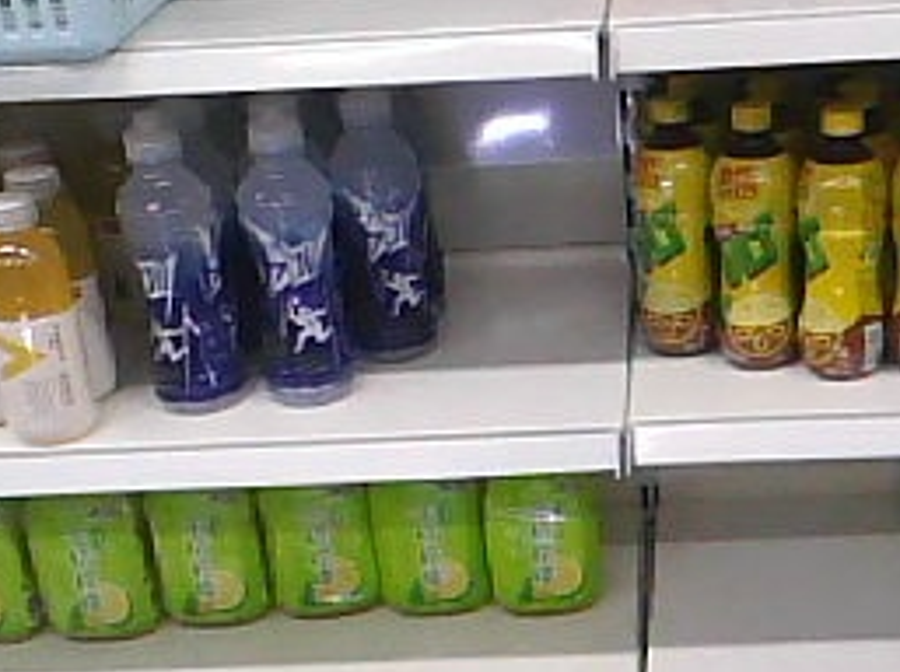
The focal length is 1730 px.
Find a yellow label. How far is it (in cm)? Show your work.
Position in the image: (667, 176)
Opposite edges: (668, 150), (678, 314)
Size in pixels = √((678 - 668)² + (314 - 150)²) = 164 px
Actual size ≈ 13.1 cm
Depth = focal length · actual size / size in pixels = 1730 · 13.1 / 164 = 138.2 cm
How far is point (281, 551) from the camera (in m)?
1.508
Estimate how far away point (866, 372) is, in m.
1.315
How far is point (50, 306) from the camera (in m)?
1.258
